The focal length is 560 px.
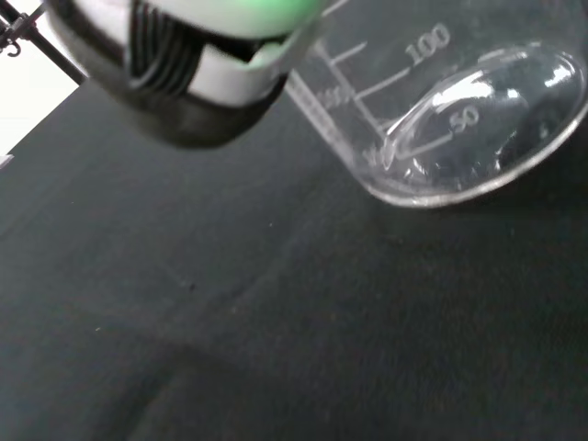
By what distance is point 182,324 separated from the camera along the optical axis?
171 millimetres

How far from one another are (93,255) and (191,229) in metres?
0.063

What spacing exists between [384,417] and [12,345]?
17.8 cm

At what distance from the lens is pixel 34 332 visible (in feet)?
0.742

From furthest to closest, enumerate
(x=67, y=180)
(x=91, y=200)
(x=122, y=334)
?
(x=67, y=180) > (x=91, y=200) > (x=122, y=334)

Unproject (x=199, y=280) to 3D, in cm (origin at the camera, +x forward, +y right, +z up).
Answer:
(18.4, -3.2, -2.0)

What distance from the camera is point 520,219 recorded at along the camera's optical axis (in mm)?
126

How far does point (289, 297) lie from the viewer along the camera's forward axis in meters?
0.152

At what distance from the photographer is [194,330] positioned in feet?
0.544

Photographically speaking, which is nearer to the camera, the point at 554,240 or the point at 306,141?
the point at 554,240

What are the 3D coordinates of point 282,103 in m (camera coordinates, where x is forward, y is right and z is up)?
(0.254, -0.006, 0.053)

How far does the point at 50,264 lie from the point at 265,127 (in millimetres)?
124

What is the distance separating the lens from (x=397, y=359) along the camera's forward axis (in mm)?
118

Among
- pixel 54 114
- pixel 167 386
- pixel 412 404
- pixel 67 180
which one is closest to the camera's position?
pixel 412 404

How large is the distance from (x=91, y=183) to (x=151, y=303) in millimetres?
164

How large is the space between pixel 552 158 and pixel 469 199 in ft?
0.069

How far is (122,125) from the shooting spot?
38.8cm

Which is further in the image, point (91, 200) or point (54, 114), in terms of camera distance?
point (54, 114)

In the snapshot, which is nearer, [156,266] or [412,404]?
[412,404]

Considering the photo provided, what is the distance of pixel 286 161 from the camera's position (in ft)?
0.690

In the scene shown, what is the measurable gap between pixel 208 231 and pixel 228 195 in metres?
0.019

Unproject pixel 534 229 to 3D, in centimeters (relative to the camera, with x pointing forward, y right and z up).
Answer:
(12.2, 5.1, -0.2)

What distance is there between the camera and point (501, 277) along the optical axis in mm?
118
